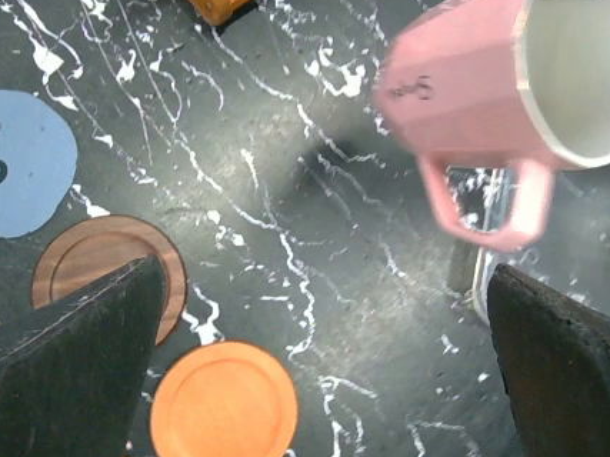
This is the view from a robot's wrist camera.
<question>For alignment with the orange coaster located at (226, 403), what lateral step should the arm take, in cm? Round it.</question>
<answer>It comes to 6cm to the left.</answer>
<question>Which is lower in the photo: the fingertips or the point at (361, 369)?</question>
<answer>In the photo, the point at (361, 369) appears lower than the fingertips.</answer>
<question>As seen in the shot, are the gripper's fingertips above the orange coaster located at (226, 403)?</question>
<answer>Yes.</answer>
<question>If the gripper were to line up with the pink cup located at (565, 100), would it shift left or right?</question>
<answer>My answer: right.</answer>
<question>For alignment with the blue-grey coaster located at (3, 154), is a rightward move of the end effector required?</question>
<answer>No</answer>
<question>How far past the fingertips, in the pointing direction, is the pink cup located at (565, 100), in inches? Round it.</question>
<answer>The pink cup located at (565, 100): 4in.</answer>
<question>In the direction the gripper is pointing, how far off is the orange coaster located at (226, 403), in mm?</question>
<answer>It's 45mm.</answer>
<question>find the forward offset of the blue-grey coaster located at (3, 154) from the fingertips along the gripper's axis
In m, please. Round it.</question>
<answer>0.15m ahead.</answer>
